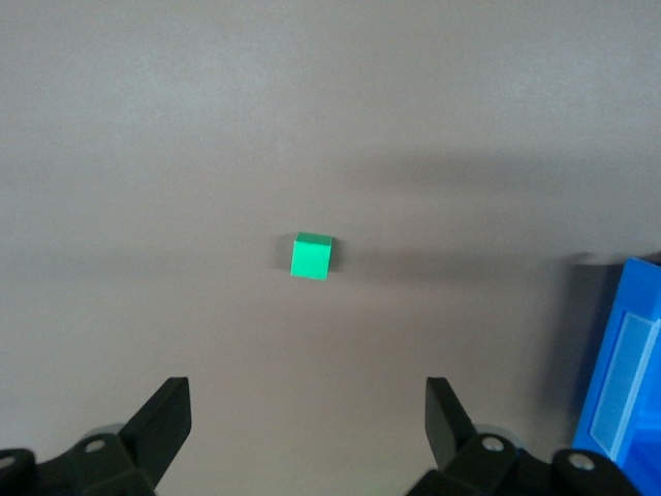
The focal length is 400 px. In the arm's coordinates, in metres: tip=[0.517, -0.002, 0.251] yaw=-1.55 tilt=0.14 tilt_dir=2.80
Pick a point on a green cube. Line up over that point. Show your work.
Green cube: pixel (311, 257)
Where the gripper would land: (335, 259)
Gap right in the image ≈ -0.022 m
Gap up in the image ≈ 0.009 m
Image right, in the arm's axes = (cos(yaw), sin(yaw)) = (cos(-1.55), sin(-1.55)) = (0.021, -1.000)
Image up, in the arm's axes = (-sin(yaw), cos(yaw)) = (1.000, 0.021)
Move = gap right * image right + gap up * image up = -0.022 * (0.021, -1.000) + 0.009 * (1.000, 0.021) = (0.009, 0.022) m
Goal = tip + move = (0.517, -0.002) + (0.009, 0.022) = (0.526, 0.020) m
Distance to move = sqrt(0.009^2 + 0.022^2) = 0.024 m
Lined up to begin with (within 0.02 m)? 0.024 >= 0.02, so no
